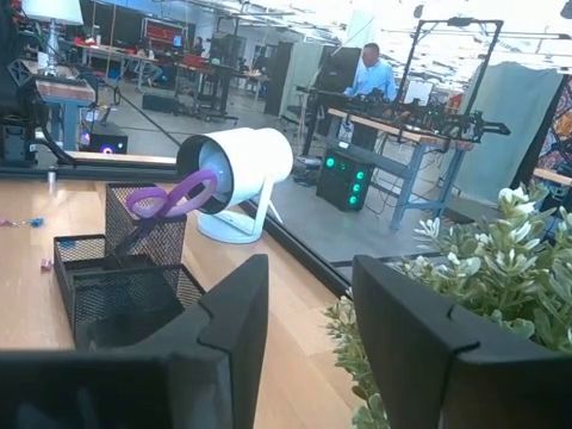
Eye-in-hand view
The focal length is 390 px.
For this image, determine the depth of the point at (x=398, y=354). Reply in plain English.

About 0.08 meters from the camera.

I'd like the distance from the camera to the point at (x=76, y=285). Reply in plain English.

Estimated at 0.33 meters.

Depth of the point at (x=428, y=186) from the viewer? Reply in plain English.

Its depth is about 3.67 meters.

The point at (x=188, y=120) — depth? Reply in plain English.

Approximately 4.38 meters.

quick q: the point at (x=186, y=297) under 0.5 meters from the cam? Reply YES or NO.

YES

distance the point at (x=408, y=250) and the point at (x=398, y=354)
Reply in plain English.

Around 3.27 meters, point to point.

